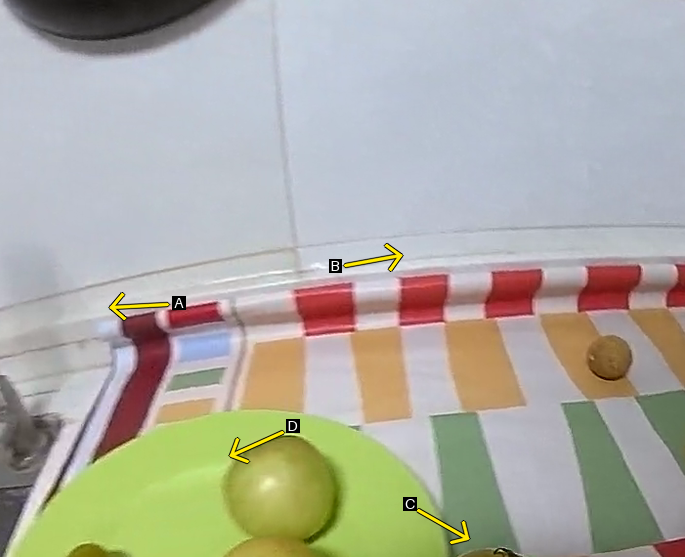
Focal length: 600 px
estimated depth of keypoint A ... 451 mm
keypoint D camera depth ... 313 mm
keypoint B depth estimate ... 442 mm
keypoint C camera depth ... 251 mm
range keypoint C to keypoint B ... 235 mm
